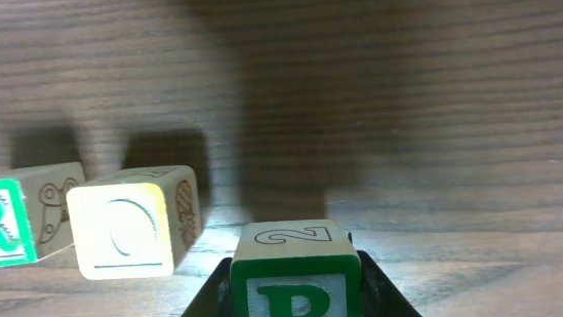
depth diff point (497, 155) - point (402, 309) ... 6 centimetres.
farther object (point (290, 198) | point (164, 225)) ... Point (290, 198).
3D dist point (497, 155) to point (188, 239) ... 11 centimetres.
point (1, 278) or point (188, 239) farther away ... Point (1, 278).
point (17, 24) camera range ... 12 centimetres.
distance from point (164, 225) to point (290, 198) ... 5 centimetres.
